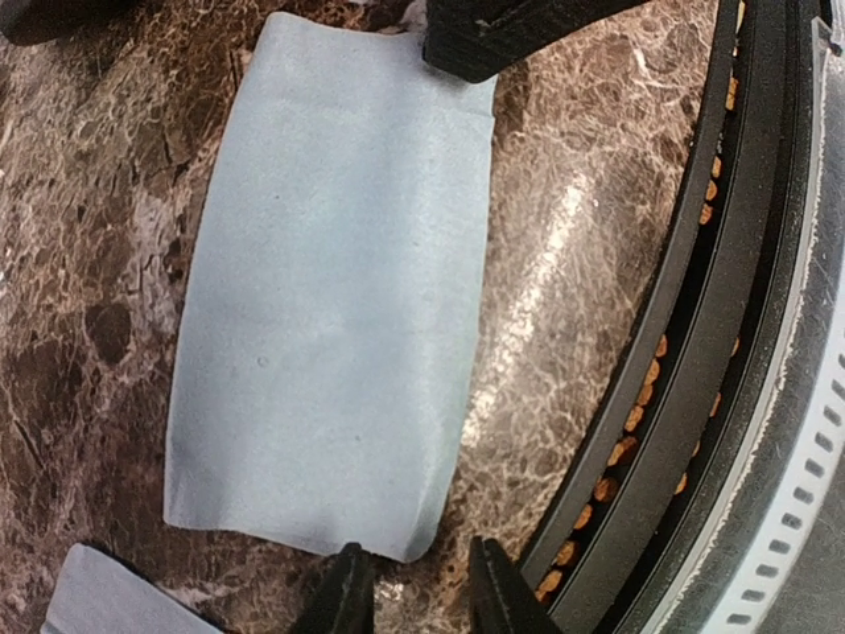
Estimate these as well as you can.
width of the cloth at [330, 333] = 0.07 meters.
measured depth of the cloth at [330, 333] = 0.11 meters.
